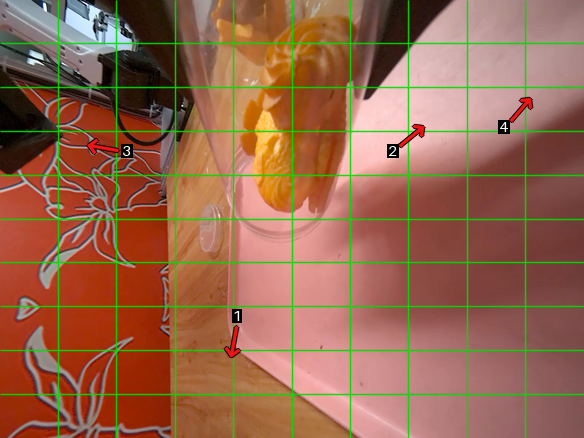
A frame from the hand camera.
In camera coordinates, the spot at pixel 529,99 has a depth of 3.9 inches.
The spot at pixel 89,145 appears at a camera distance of 26.8 inches.
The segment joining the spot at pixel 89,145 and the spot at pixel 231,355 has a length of 28.9 inches.
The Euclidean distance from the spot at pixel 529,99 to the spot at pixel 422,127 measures 1.5 inches.
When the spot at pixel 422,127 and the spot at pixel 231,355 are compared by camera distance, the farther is the spot at pixel 231,355.
